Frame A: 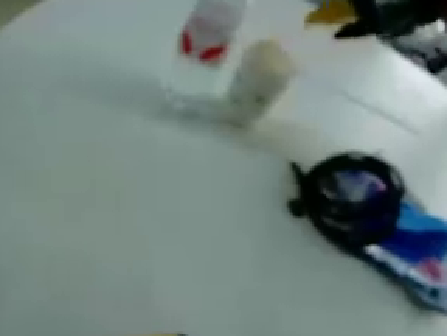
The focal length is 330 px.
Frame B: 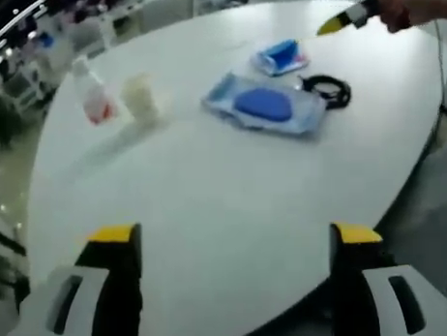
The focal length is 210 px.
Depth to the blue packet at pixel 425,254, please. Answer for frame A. Roughly 0.288 metres from the viewpoint.
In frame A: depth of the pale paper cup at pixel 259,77 Roughly 0.315 metres.
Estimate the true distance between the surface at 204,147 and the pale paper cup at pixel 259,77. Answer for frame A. About 0.086 metres.
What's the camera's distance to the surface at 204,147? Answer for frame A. It's 0.325 metres away.
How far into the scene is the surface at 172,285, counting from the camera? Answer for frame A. That's 0.219 metres.
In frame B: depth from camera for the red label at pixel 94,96 Approximately 0.265 metres.
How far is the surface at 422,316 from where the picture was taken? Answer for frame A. Roughly 0.263 metres.
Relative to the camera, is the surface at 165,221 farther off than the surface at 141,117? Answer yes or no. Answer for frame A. No
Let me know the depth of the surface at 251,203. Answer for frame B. I'd estimate 0.255 metres.
